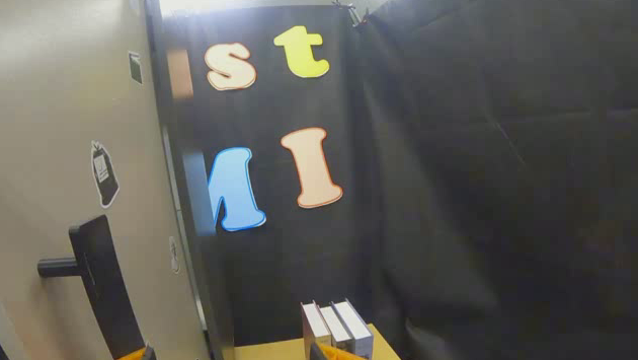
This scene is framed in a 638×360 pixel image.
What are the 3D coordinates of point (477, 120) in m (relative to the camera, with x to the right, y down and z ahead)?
(0.442, -0.190, 0.827)

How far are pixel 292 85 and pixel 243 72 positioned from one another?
0.171 metres

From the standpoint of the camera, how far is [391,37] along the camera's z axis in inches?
41.14

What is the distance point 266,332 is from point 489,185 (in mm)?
917

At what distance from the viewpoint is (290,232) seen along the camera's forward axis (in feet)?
3.589

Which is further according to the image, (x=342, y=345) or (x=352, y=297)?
(x=352, y=297)

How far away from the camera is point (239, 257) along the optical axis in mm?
1045

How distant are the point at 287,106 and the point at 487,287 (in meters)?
0.896

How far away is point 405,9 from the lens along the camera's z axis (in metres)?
0.960

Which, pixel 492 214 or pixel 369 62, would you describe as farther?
pixel 369 62

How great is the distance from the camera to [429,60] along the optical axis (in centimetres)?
92.8

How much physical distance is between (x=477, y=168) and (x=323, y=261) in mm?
620

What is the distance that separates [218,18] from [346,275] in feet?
3.734

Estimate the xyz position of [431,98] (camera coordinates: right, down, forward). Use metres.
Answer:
(0.354, -0.281, 0.951)

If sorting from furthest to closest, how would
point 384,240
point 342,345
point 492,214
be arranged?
point 384,240
point 492,214
point 342,345

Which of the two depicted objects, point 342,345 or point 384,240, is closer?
point 342,345

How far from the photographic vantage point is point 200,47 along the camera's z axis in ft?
3.248

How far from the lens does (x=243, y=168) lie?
104.4 centimetres

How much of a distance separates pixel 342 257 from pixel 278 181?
38.0 cm

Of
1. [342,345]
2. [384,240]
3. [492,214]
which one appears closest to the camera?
[342,345]

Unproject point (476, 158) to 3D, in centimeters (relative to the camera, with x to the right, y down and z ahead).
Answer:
(44.1, -7.4, 84.7)

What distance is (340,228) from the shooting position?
3.755ft

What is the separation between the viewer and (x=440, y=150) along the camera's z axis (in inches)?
37.64
